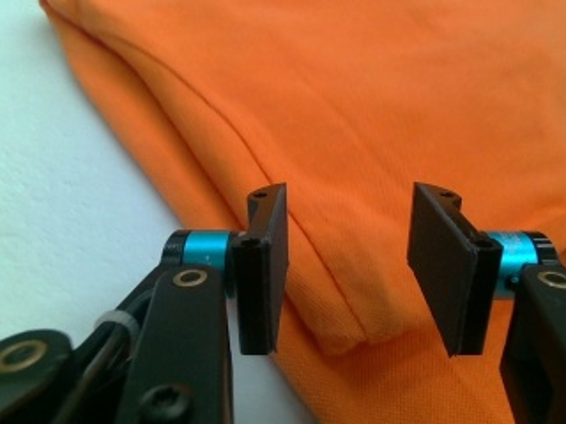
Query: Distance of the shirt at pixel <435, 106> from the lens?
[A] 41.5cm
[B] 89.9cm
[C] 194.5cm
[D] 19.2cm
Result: D
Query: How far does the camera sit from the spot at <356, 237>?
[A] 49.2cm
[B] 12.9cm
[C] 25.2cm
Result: B
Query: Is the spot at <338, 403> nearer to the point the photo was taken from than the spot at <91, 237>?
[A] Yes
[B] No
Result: A
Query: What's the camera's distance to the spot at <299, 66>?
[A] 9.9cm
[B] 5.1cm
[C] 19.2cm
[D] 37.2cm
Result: C
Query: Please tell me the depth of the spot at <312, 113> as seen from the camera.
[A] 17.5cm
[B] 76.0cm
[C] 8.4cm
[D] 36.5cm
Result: A
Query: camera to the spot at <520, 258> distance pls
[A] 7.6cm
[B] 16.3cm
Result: A
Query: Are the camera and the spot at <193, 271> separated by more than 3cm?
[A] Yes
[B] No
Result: A
